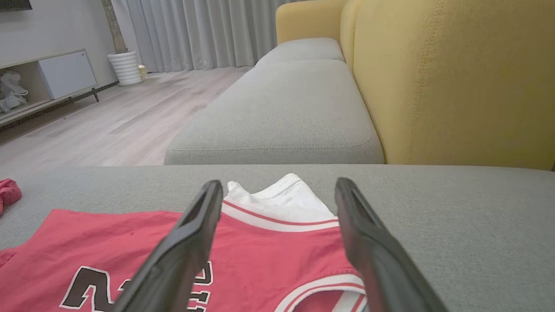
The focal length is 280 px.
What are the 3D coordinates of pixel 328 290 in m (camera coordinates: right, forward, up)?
(0.045, 0.245, -0.120)

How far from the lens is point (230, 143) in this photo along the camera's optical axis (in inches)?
27.45

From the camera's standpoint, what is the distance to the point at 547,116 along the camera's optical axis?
1.614ft

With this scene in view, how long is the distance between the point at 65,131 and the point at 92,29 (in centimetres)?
174.8

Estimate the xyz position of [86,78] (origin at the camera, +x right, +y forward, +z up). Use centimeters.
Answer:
(-180.2, 259.7, 73.1)

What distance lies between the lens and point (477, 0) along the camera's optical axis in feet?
1.451

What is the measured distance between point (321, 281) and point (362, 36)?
1142 mm

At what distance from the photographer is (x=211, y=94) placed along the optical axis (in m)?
2.623

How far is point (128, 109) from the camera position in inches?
94.33

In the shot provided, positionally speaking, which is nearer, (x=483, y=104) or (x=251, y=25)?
(x=483, y=104)

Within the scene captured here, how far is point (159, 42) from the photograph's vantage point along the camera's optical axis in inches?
154.77

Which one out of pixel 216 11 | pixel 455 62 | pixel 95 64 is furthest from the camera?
pixel 216 11

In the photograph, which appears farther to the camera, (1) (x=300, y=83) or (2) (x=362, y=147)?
(1) (x=300, y=83)

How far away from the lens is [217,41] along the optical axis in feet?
12.499

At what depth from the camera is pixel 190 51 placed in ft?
12.901

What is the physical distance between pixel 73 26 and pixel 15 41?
68.9 cm

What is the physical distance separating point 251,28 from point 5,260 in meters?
3.821

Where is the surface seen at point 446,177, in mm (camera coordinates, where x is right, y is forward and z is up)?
(258, 423, -33)

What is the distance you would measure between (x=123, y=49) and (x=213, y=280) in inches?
150.75

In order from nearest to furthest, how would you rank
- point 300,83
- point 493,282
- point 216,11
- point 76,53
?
point 493,282, point 300,83, point 76,53, point 216,11

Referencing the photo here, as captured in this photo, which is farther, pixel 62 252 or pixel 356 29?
pixel 356 29

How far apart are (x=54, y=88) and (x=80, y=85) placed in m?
0.275

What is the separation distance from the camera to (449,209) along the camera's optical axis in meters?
0.351
